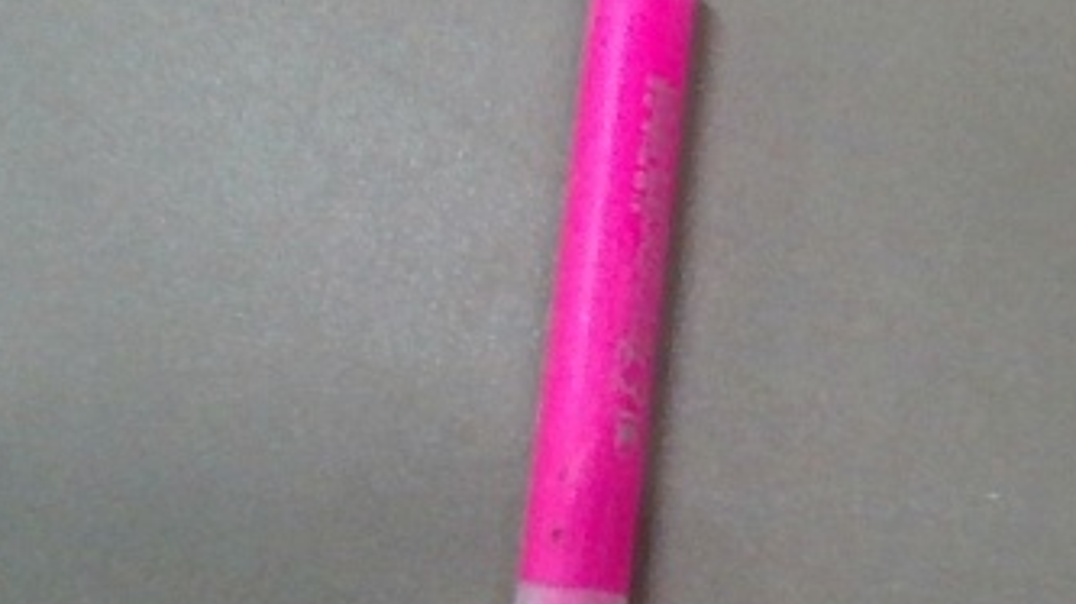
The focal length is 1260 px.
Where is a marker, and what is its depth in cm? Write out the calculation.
Pixel: (612, 415)
Edges: (541, 393), (653, 407)
Apparent size = sqrt((653 - 541)**2 + (407 - 393)**2) = 113 px
Actual size ~ 1.6 cm
Distance = focal length * actual size / apparent size = 1260 * 1.6 / 113 = 17.8 cm
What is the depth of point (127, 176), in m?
0.211
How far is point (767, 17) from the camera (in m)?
0.190
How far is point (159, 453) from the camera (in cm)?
19.6
